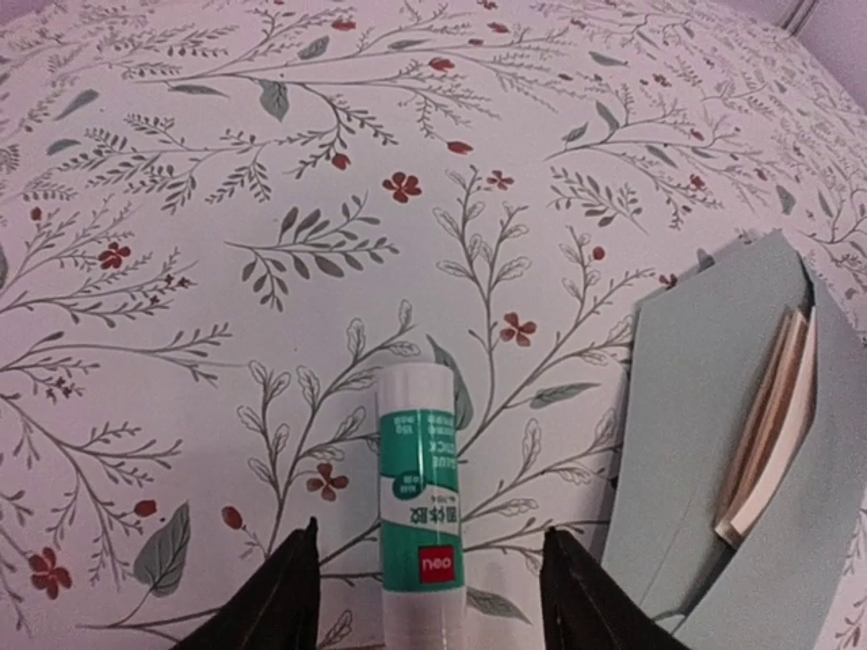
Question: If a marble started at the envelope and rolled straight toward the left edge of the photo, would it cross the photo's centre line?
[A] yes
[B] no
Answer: [A] yes

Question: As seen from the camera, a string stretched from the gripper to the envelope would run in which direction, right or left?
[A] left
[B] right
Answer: [B] right

